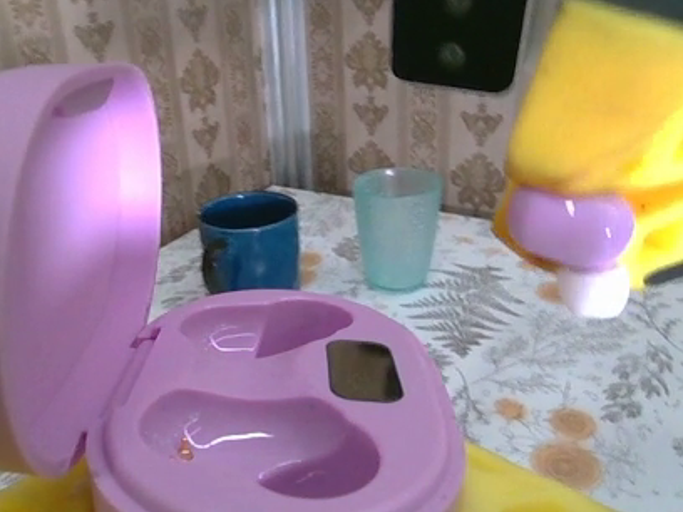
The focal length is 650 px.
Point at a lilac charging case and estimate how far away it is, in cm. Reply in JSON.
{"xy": [273, 506], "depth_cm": 5.5}
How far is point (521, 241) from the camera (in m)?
0.12
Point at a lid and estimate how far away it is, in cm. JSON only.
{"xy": [35, 225], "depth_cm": 7.1}
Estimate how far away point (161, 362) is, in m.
0.08
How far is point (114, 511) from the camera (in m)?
0.06
